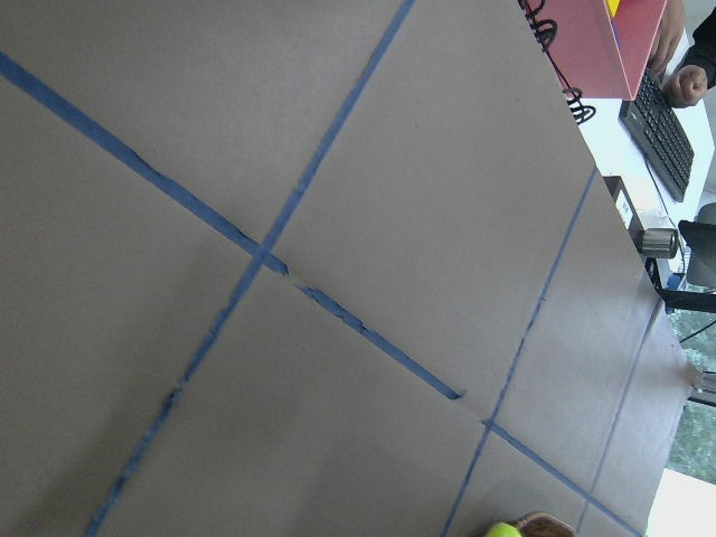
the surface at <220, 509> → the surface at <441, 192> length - 337 mm
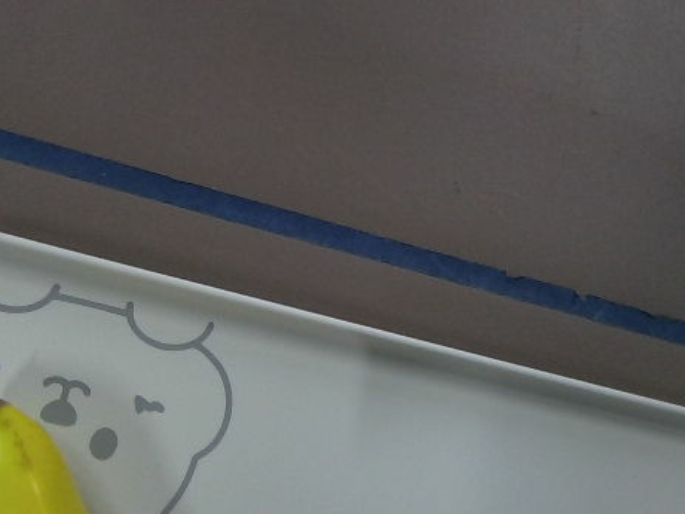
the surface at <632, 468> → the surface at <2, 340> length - 241 mm
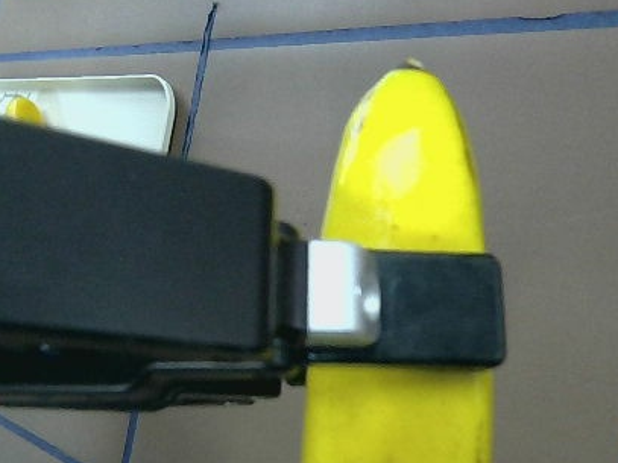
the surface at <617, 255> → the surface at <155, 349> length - 350 mm
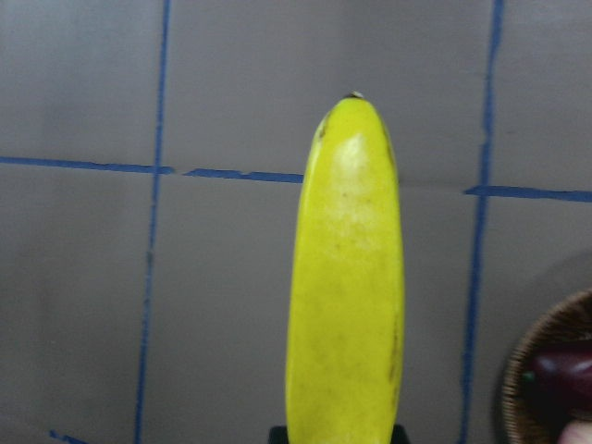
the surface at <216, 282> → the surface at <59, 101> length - 371 mm
